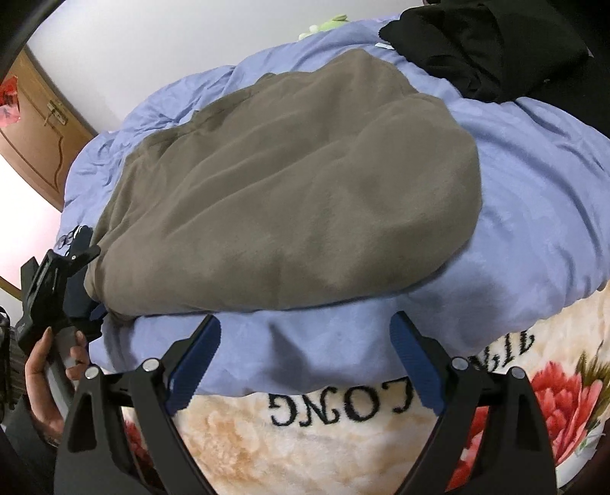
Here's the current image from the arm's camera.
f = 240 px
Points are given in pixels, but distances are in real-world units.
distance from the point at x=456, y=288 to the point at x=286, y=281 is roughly 10.4 cm
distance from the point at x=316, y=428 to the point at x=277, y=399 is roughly 4.9 cm
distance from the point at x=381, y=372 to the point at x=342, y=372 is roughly 2.7 cm
